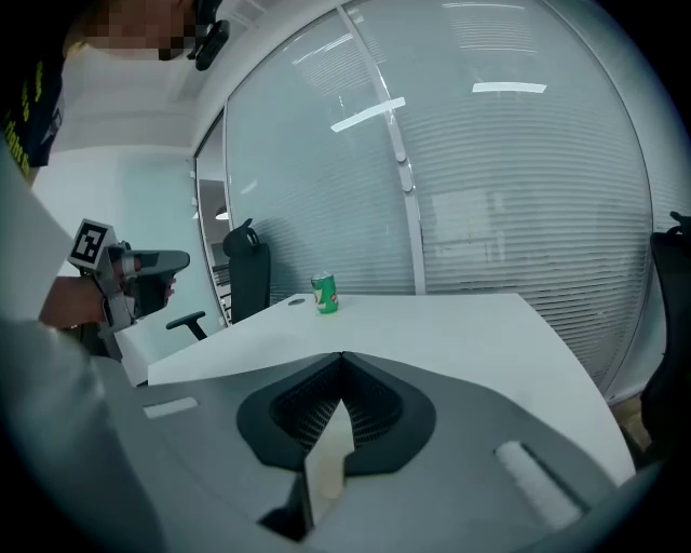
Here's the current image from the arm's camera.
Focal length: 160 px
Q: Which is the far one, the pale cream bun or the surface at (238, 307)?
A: can't see any pale cream bun
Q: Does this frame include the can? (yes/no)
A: yes
